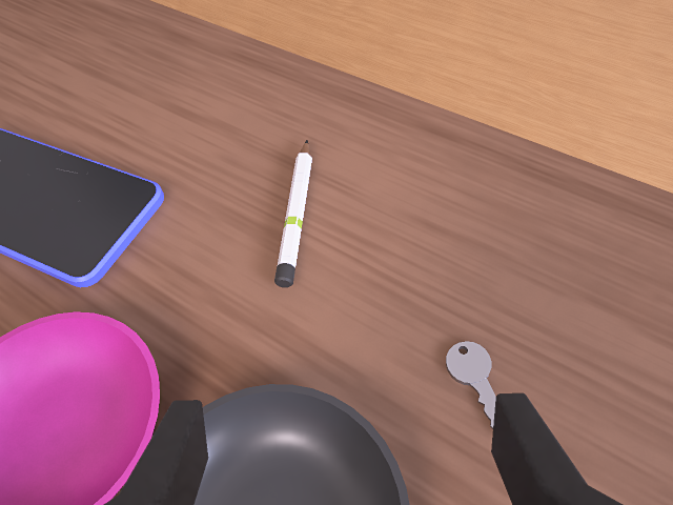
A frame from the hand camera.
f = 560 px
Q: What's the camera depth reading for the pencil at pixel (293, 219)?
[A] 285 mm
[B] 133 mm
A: [A] 285 mm
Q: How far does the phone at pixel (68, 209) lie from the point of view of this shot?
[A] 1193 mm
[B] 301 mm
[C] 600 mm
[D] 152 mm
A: [B] 301 mm
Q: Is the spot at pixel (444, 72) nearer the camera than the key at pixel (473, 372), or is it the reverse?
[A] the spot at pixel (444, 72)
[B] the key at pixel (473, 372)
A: [B] the key at pixel (473, 372)
